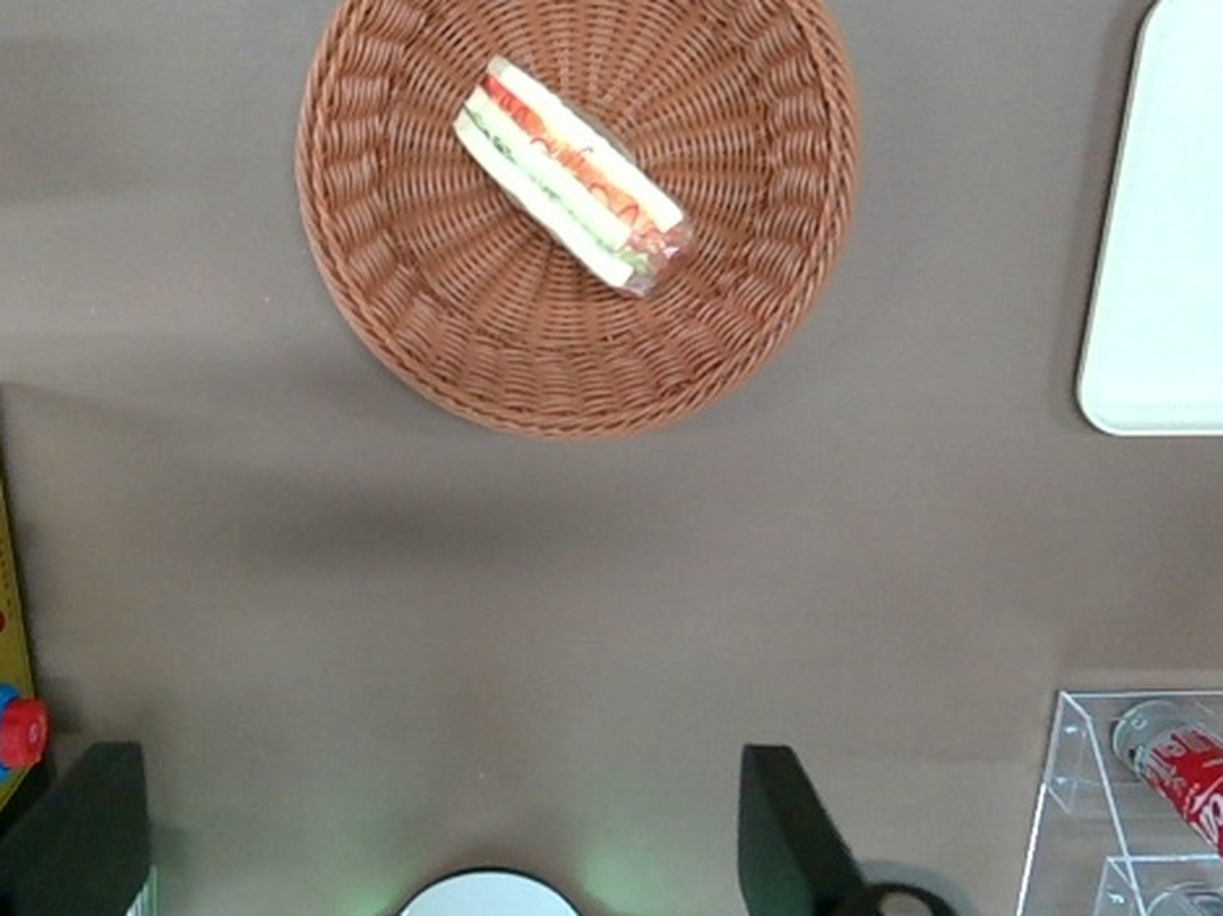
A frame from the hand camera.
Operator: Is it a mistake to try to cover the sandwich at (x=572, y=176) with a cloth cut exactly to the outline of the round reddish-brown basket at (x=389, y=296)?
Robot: no
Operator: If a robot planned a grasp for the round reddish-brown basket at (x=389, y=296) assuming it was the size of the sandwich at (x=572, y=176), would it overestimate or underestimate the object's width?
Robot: underestimate
